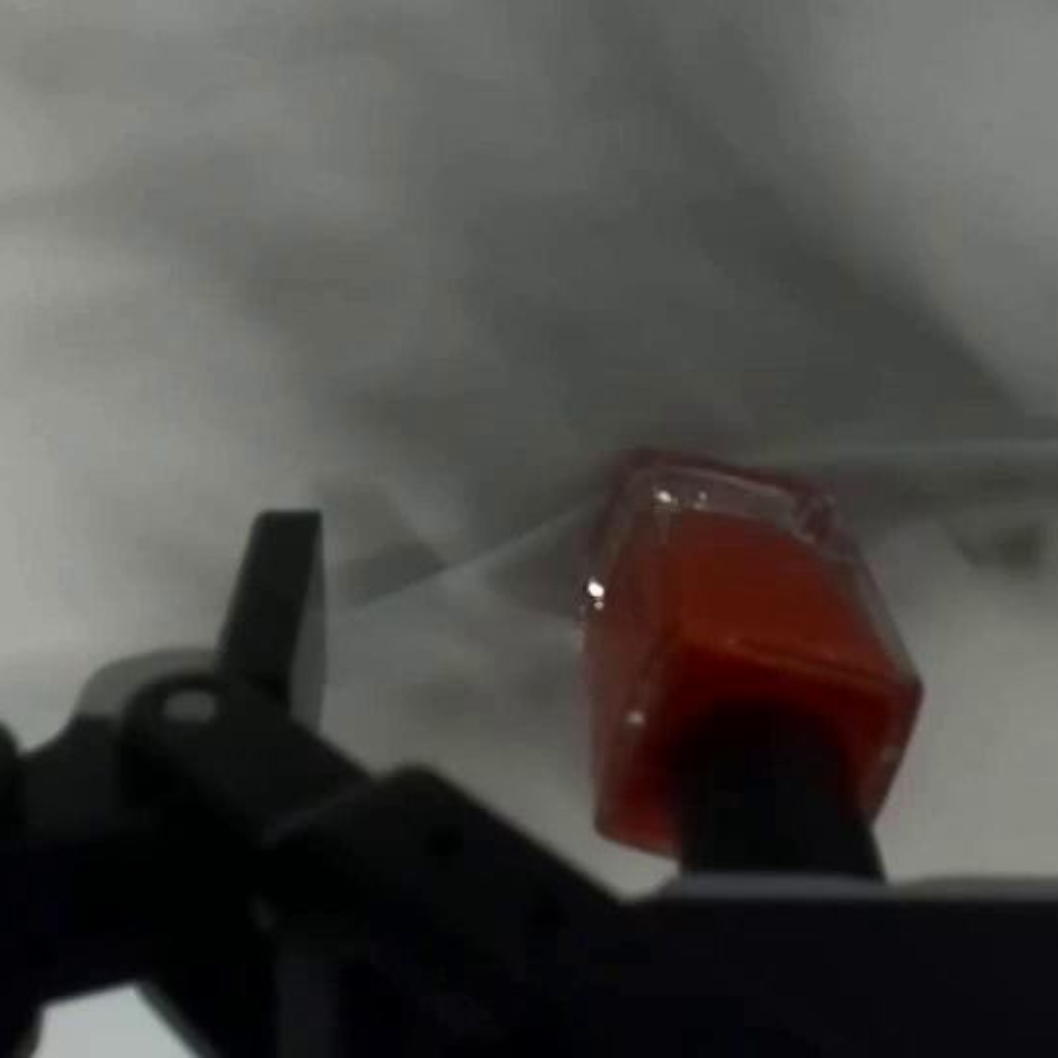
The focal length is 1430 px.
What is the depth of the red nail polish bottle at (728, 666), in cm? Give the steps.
True size ≈ 3.6 cm
Opposite edges: (585, 661), (914, 673)
Size in the image = √((914 − 585)² + (673 − 661)²) = 329 px
Depth = focal length × true size ÷ size in the image = 1430 × 3.6 ÷ 329 = 15.6 cm
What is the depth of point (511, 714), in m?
0.189
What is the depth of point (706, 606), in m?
0.145
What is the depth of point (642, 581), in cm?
15.6
